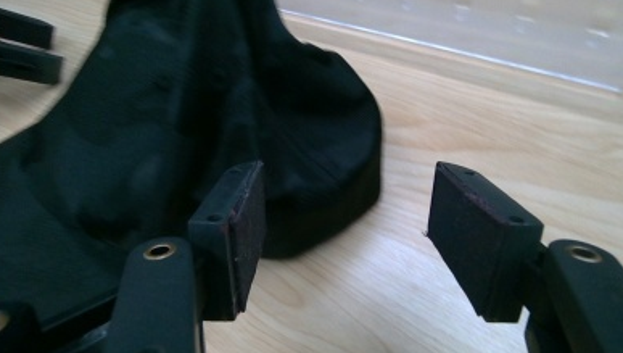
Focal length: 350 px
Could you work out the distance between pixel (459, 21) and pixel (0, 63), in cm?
32.4 centimetres
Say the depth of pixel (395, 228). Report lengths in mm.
171 millimetres
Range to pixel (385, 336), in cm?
14.1 centimetres
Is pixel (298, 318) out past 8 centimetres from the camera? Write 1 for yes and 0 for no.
1
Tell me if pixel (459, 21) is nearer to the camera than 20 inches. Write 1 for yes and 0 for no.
1
